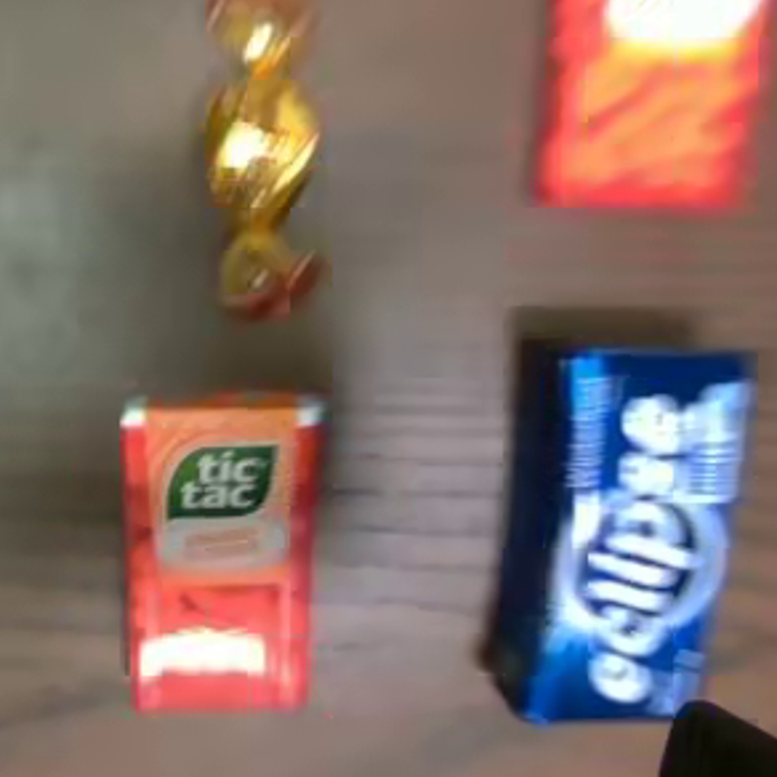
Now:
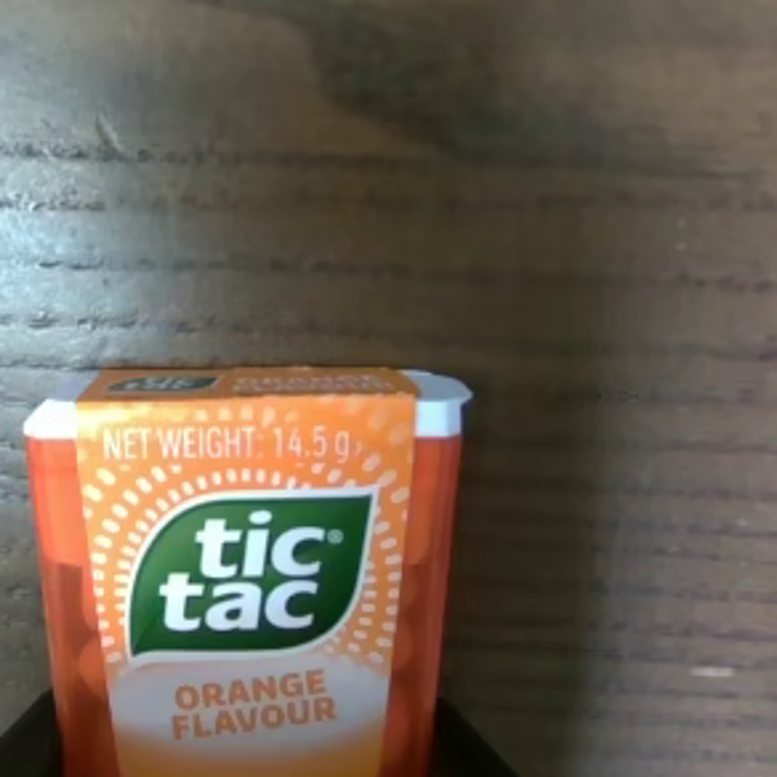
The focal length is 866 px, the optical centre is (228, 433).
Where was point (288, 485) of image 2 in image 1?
moved
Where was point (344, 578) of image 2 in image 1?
moved
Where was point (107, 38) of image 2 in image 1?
out of view
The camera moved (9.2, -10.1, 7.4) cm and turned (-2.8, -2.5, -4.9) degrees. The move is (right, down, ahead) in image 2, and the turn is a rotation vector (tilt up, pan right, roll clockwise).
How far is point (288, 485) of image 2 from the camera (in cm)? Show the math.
Same point in image 1: it moved, so can't triangulate
Depth by eye ≈ 7.3 cm
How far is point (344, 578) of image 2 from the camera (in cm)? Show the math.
Same point in image 1: it moved, so can't triangulate
Depth by eye ≈ 7.5 cm
